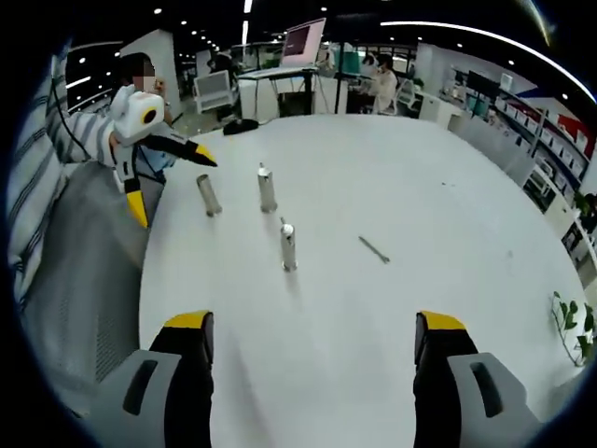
Prompt: Estimate the distance from the camera to the point at (366, 343). Roughly is fine.
Response: Maybe 165mm.

Prompt: Between the point at (179, 179) and the point at (221, 348), which is further from where the shot was taken?
Response: My answer is the point at (179, 179).

Prompt: For this image, is the camera closer to the point at (390, 78) or not, when compared with the point at (209, 237)? Reply YES or NO.
Response: NO.

Prompt: Need depth of the point at (292, 220) from the camera. Roughly is fine.
Response: Approximately 274mm.

Prompt: Looking at this photo, what's the depth of the point at (150, 241)? Roughly is fine.
Response: Approximately 237mm.

Prompt: how far apart the point at (221, 348) and the point at (366, 343)
Roughly is fine.
Response: Around 143mm, point to point.

Prompt: What's the spatial distance between the point at (390, 78) and the point at (179, 179)? Roughly is fine.
Response: Somewhere around 2375mm.

